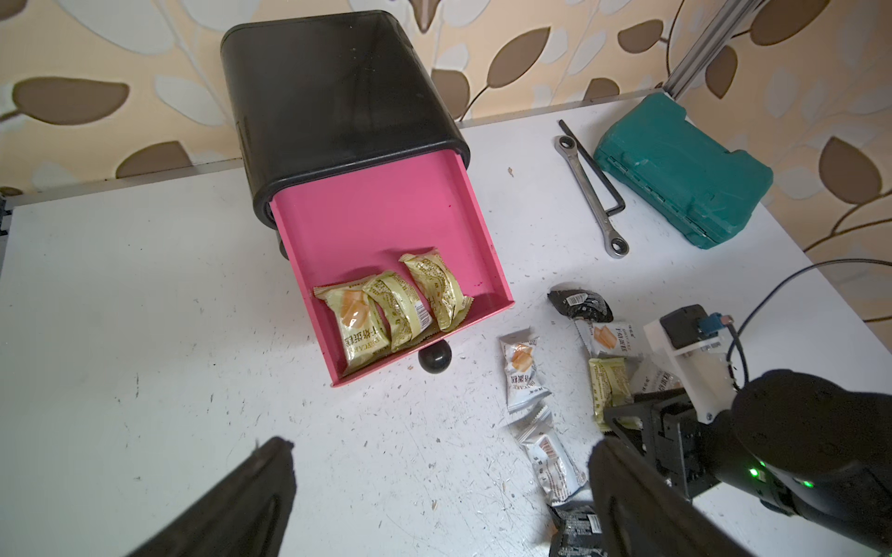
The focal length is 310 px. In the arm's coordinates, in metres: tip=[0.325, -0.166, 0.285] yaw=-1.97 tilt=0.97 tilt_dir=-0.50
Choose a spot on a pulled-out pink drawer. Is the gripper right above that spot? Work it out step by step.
Pulled-out pink drawer: pixel (385, 216)
Going straight down, the gripper lands at: (410, 454)
Error right in the picture: about -0.039 m
Error up in the picture: about 0.192 m
Picture right, in the arm's axes = (cos(yaw), sin(yaw)) = (cos(-1.97), sin(-1.97)) = (-0.389, -0.921)
Picture up, in the arm's axes = (-sin(yaw), cos(yaw)) = (0.921, -0.389)
Move = error right * picture right + error up * picture up = -0.039 * (-0.389, -0.921) + 0.192 * (0.921, -0.389) = (0.192, -0.039) m
New position = tip + move = (0.325, -0.166) + (0.192, -0.039) = (0.517, -0.205) m
Length of the move = sqrt(0.192^2 + (-0.039)^2) = 0.196 m
Lined up (within 0.02 m)? 0.196 >= 0.02, so no
